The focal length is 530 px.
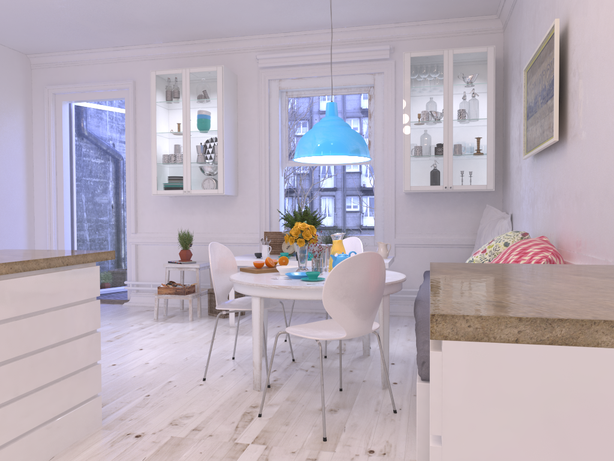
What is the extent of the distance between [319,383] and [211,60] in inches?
157

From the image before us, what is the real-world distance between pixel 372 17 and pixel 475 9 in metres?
0.96

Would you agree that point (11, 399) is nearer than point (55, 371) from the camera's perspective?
Yes

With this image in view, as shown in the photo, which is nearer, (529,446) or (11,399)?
(529,446)

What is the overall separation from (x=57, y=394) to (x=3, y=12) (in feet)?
14.0

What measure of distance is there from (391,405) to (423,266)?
8.89 ft

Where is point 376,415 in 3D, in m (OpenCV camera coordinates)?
(0.35, 0.94, 2.70)

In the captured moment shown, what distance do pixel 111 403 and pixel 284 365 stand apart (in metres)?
1.16

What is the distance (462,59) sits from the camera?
487cm

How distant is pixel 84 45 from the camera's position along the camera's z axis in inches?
235

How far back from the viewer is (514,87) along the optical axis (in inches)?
177

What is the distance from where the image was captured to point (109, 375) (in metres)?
3.40

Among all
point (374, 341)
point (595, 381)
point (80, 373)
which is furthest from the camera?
point (374, 341)

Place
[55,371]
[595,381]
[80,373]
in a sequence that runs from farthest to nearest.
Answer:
1. [80,373]
2. [55,371]
3. [595,381]

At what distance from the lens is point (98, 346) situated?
2555 mm

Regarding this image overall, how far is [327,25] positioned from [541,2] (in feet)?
7.92

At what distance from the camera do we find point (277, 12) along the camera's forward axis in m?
5.03

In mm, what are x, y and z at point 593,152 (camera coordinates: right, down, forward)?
(1254, -343, 2330)

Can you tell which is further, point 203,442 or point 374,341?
point 374,341

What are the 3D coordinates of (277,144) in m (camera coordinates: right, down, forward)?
(-0.31, -0.92, 5.73)

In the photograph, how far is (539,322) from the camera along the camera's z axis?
88 centimetres

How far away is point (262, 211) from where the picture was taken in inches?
226

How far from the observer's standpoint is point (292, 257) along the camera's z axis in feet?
16.7
